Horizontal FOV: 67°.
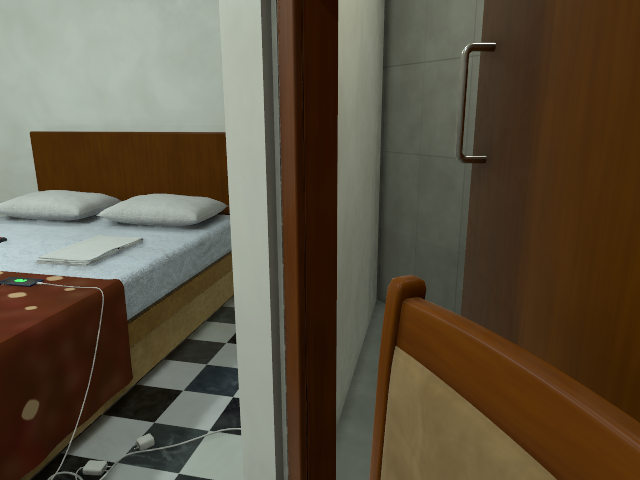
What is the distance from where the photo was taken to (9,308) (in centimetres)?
158.5

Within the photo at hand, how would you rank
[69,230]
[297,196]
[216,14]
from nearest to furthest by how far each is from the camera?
1. [297,196]
2. [69,230]
3. [216,14]

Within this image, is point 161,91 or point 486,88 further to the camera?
point 161,91

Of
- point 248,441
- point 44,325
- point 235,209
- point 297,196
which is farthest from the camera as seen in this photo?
point 44,325

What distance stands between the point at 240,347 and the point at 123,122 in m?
2.731

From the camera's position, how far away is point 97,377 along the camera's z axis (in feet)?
5.662

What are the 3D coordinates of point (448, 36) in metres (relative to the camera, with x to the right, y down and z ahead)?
(0.592, -0.937, 2.226)

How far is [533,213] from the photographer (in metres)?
0.587

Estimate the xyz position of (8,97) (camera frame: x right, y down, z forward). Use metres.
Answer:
(-2.163, -0.990, 3.358)

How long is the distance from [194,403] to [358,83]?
55.15 inches

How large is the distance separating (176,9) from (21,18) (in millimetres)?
1123

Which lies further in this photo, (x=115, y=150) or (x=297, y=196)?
(x=115, y=150)

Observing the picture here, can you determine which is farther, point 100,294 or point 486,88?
point 100,294

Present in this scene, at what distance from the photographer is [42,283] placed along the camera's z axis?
1800 mm

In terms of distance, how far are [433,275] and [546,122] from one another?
202.5 cm

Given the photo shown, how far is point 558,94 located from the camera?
52.6cm

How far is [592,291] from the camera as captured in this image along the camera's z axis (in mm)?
471

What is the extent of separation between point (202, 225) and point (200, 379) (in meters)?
0.984

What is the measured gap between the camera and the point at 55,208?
2.825 metres

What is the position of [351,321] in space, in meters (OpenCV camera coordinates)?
(0.130, 0.335, 1.989)

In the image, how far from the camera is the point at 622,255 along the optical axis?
426 mm

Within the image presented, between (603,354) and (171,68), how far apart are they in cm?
309.1

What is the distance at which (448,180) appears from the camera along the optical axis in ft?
7.698
